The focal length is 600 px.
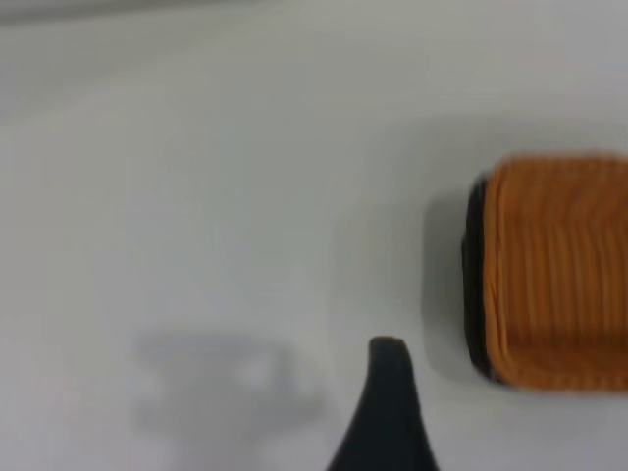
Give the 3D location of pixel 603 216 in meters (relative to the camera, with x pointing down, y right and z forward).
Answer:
(-0.026, 0.274, 0.588)

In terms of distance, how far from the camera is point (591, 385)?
0.482m

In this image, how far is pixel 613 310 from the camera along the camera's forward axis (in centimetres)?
58.1

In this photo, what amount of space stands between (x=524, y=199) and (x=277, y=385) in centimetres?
29.8

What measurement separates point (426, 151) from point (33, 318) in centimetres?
43.3

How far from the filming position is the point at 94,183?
612 mm

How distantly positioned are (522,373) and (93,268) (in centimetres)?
40.8

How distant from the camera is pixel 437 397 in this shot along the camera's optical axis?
608 mm

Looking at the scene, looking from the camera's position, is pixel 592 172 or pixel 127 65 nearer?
pixel 592 172

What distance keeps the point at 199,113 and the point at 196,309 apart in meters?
0.207

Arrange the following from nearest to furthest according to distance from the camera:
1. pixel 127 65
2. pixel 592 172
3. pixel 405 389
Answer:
pixel 405 389 < pixel 592 172 < pixel 127 65

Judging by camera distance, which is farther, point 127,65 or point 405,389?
point 127,65

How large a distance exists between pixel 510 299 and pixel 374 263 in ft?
0.456

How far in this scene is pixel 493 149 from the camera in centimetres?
66.6

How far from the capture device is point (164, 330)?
1.941 feet

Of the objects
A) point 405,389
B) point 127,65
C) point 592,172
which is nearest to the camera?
point 405,389

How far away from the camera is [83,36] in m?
0.639

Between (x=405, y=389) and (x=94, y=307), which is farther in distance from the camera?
(x=94, y=307)

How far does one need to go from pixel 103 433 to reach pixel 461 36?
56.4cm

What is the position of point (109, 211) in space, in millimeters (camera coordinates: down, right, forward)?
(-32, -212, 608)

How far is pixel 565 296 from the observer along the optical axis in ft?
1.905

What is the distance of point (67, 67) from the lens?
2.070ft

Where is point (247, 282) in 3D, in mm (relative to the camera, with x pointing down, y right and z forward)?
(40, -74, 609)
